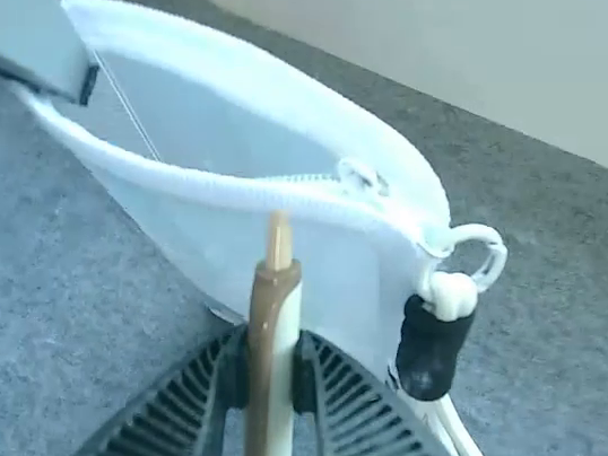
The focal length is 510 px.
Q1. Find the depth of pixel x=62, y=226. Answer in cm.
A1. Maybe 37.6 cm.

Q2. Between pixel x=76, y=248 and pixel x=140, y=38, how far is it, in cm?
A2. I'd say 25.9 cm.

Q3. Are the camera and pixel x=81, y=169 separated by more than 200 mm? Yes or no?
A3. yes

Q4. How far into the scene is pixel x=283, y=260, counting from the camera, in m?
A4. Close to 0.117 m.

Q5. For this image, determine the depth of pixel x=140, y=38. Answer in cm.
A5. 14.0 cm.

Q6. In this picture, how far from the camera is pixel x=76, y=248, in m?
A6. Estimated at 0.362 m.

